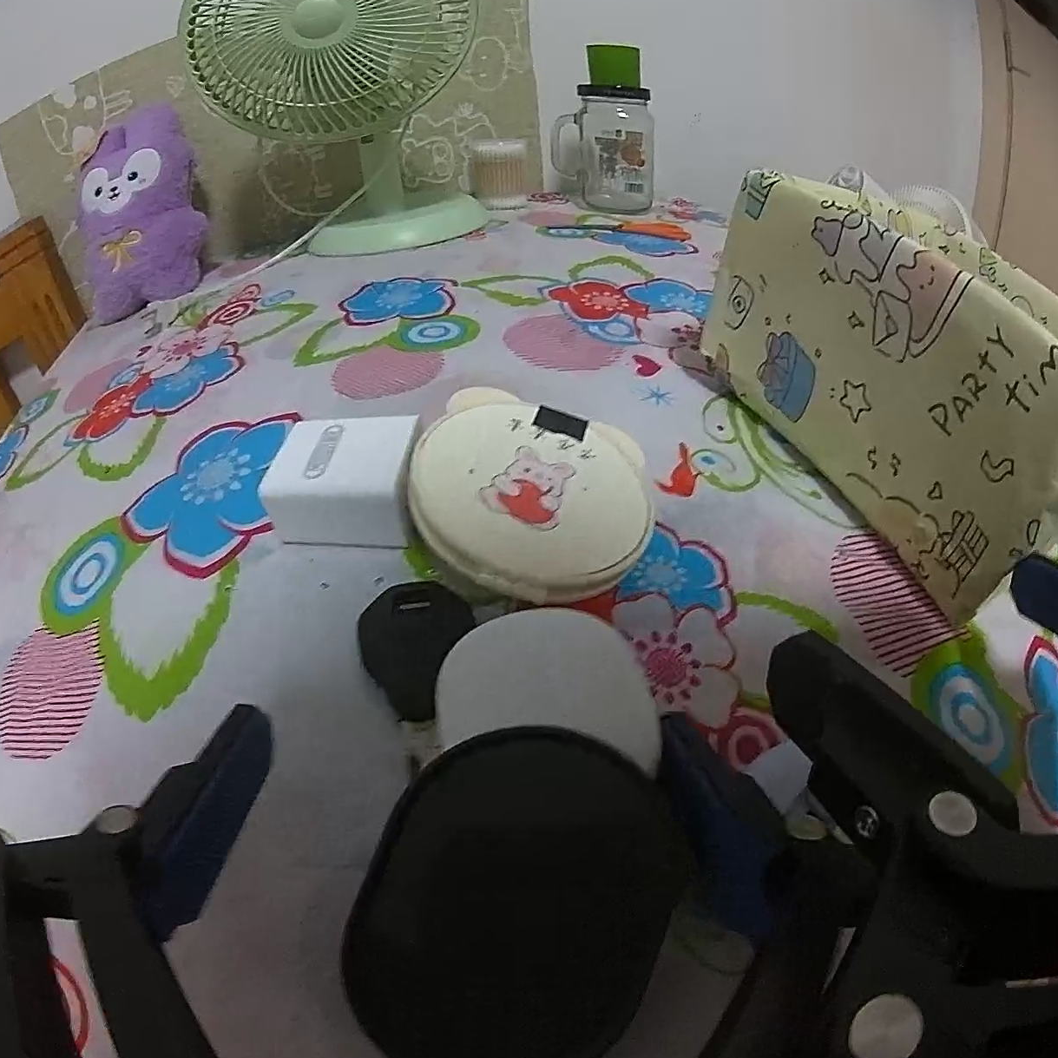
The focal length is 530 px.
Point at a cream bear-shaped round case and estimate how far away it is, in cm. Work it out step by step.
Pixel: (534, 502)
Edges: (410, 462), (646, 539)
Apparent size = √((646 − 410)² + (539 − 462)²) = 248 px
Real size ≈ 7.1 cm
Distance = focal length × real size / apparent size = 530 × 7.1 / 248 = 15.2 cm
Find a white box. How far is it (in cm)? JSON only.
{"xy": [336, 483], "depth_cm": 15.3}
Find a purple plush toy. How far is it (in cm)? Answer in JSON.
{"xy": [143, 232], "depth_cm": 35.0}
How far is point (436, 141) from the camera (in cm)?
44.8
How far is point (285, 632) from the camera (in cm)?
15.0
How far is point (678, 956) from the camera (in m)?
0.08
